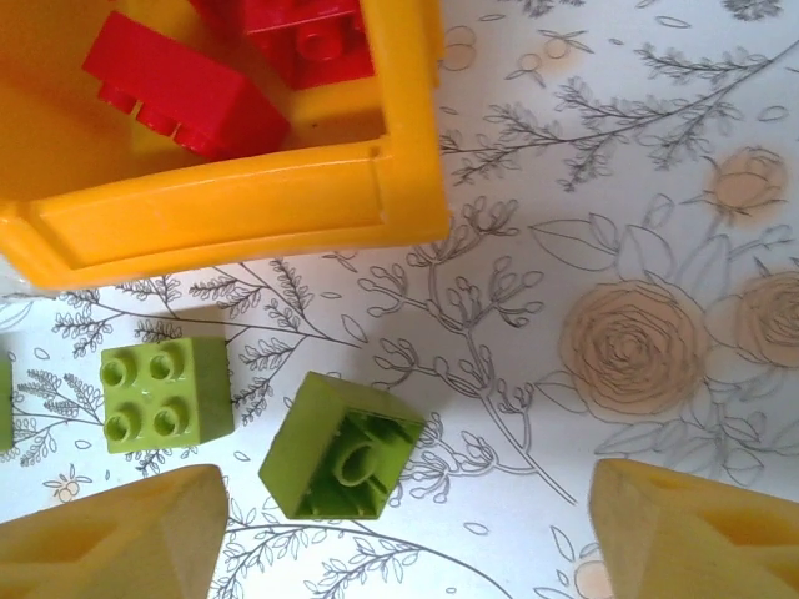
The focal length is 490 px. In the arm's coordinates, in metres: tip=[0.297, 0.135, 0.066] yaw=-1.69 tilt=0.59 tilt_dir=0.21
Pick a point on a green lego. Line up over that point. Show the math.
Green lego: at (6, 436)
Spot straight below the gripper: (445, 439)
Gap right in the picture ≈ -0.158 m
Gap up in the picture ≈ -0.002 m
Picture right, in the arm's axes = (cos(yaw), sin(yaw)) = (cos(-1.69), sin(-1.69)) = (-0.119, -0.993)
Picture up, in the arm's axes = (-sin(yaw), cos(yaw)) = (0.993, -0.119)
Move = gap right · picture right + gap up · picture up = -0.158 · (-0.119, -0.993) + (-0.002) · (0.993, -0.119) = (0.017, 0.157) m
New position = tip + move = (0.297, 0.135) + (0.017, 0.157) = (0.314, 0.292) m
Distance to move = √(0.017² + 0.157²) = 0.158 m
Already lined up (within 0.02 m)? 0.158 ≥ 0.02, so no
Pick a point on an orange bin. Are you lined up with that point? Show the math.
Orange bin: at (106, 202)
Spot straight below the gripper: (445, 439)
Gap right in the picture ≈ -0.076 m
Gap up in the picture ≈ 0.064 m
Picture right, in the arm's axes = (cos(yaw), sin(yaw)) = (cos(-1.69), sin(-1.69)) = (-0.119, -0.993)
Picture up, in the arm's axes = (-sin(yaw), cos(yaw)) = (0.993, -0.119)
Move = gap right · picture right + gap up · picture up = -0.076 · (-0.119, -0.993) + 0.064 · (0.993, -0.119) = (0.073, 0.068) m
New position = tip + move = (0.297, 0.135) + (0.073, 0.068) = (0.370, 0.203) m
Distance to move = √(0.073² + 0.068²) = 0.100 m
Lined up (within 0.02 m)? 0.100 ≥ 0.02, so no
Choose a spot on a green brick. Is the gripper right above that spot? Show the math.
Green brick: at (345, 439)
Spot straight below the gripper: (445, 439)
Gap right in the picture ≈ -0.022 m
Gap up in the picture ≈ 0.004 m
Picture right, in the arm's axes = (cos(yaw), sin(yaw)) = (cos(-1.69), sin(-1.69)) = (-0.119, -0.993)
Picture up, in the arm's axes = (-sin(yaw), cos(yaw)) = (0.993, -0.119)
Move = gap right · picture right + gap up · picture up = -0.022 · (-0.119, -0.993) + 0.004 · (0.993, -0.119) = (0.007, 0.021) m
New position = tip + move = (0.297, 0.135) + (0.007, 0.021) = (0.304, 0.156) m
Distance to move = √(0.007² + 0.021²) = 0.022 m
Lined up (within 0.02 m)? 0.022 ≥ 0.02, so no
